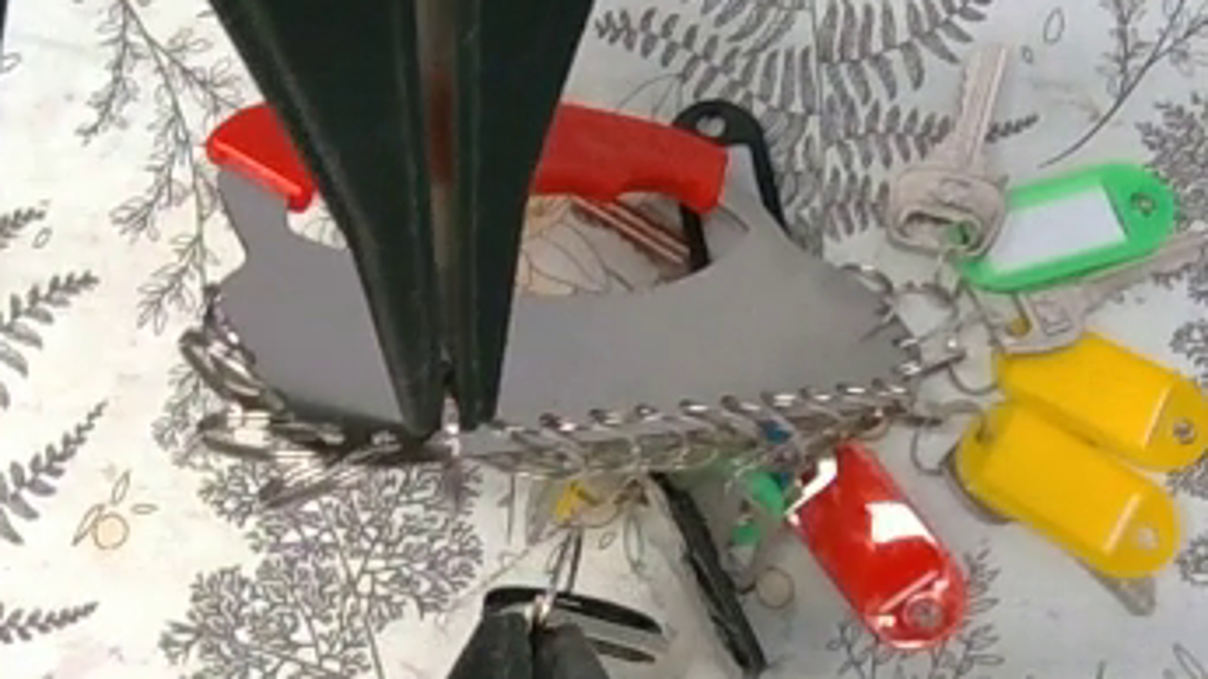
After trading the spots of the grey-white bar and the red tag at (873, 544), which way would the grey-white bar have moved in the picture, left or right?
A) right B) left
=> A)
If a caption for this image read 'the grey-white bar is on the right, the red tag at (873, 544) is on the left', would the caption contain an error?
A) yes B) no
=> A)
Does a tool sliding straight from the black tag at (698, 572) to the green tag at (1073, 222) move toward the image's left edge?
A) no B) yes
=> A)
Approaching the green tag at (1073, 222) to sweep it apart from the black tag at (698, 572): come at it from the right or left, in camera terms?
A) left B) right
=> A)
